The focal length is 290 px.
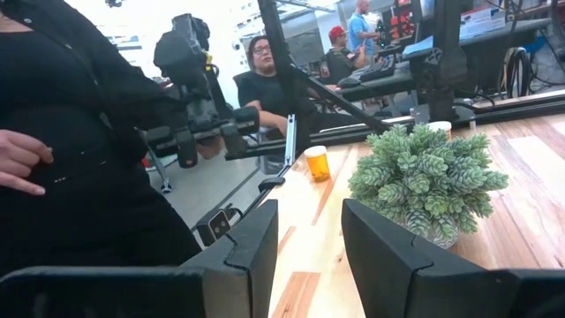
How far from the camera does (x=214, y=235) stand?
17.71 inches

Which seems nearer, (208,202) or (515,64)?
(515,64)

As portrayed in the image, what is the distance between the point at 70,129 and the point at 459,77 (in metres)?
0.750

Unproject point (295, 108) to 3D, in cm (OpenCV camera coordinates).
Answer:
(3.3, -14.3, 78.9)

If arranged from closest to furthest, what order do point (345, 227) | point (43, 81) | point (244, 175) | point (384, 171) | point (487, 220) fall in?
1. point (345, 227)
2. point (384, 171)
3. point (487, 220)
4. point (43, 81)
5. point (244, 175)

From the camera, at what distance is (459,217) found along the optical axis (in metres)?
0.278

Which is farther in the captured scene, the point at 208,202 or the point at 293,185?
the point at 208,202

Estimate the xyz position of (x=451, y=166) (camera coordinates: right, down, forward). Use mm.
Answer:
(164, 6, 278)

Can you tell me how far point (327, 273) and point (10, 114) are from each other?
19.63 inches

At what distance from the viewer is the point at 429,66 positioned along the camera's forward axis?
0.623 meters

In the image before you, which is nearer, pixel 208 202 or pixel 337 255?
pixel 337 255

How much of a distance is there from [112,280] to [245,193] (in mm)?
2836

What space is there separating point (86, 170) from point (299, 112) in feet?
1.694

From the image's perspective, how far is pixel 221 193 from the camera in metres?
3.026

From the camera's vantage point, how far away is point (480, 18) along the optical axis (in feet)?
3.711

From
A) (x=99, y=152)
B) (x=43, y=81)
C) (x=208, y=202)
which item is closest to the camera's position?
(x=43, y=81)

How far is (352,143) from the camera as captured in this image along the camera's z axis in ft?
2.539

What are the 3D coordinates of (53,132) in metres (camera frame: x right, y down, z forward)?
(-0.358, -0.044, 0.443)

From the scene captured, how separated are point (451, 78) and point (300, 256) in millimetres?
506

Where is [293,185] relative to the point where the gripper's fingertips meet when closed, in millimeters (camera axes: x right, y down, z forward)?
(12, 37, 513)

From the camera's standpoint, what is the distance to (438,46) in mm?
596

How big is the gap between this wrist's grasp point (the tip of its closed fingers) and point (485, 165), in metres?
0.252

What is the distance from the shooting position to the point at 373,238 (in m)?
0.076

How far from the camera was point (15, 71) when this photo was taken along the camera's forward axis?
16.03 inches

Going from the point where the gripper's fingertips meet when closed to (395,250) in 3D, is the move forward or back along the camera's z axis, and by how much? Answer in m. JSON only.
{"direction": "back", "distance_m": 0.043}

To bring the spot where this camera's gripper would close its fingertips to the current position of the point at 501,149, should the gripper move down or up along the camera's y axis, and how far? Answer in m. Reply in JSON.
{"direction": "up", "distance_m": 0.038}

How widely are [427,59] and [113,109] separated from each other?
0.638m
